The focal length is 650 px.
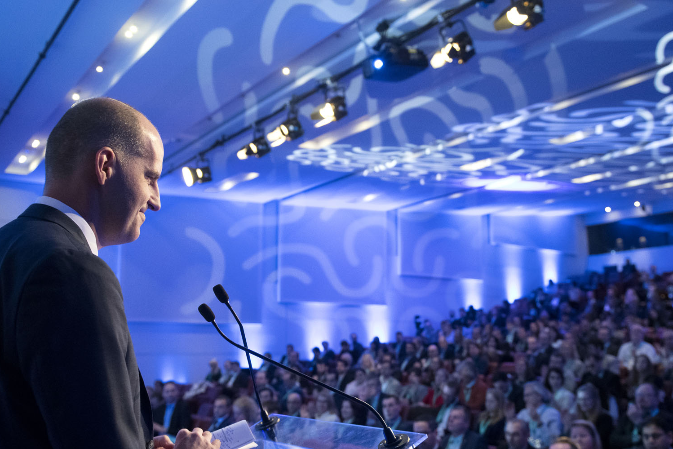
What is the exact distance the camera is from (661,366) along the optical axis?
645 centimetres

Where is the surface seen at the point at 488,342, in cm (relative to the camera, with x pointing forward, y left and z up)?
(965, -228, -176)

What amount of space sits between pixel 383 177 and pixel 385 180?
0.20 metres

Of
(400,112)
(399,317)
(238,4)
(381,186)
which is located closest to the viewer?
(238,4)

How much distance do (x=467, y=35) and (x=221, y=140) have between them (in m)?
3.90

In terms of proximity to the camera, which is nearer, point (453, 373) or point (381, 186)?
point (453, 373)

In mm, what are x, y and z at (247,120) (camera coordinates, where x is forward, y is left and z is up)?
(7487, 994, 1165)

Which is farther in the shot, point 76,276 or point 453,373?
point 453,373

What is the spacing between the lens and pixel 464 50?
16.6 ft

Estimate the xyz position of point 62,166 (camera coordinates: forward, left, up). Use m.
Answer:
(1.09, 0.45, 0.09)

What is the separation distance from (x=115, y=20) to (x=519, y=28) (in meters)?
3.09

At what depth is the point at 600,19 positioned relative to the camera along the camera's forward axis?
17.3 feet

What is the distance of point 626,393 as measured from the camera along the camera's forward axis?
620cm

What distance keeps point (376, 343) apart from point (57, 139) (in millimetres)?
10224

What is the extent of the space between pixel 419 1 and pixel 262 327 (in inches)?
320

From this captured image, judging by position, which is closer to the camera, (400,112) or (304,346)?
(400,112)

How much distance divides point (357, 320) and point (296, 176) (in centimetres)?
382

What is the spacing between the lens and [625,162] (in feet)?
32.3

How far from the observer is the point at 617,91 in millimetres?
6758

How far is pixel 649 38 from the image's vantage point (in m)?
5.60

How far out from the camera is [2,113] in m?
7.07

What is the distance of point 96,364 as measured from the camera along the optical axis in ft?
2.85

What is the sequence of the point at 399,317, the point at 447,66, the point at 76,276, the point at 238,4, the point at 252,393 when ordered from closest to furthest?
1. the point at 76,276
2. the point at 238,4
3. the point at 447,66
4. the point at 252,393
5. the point at 399,317
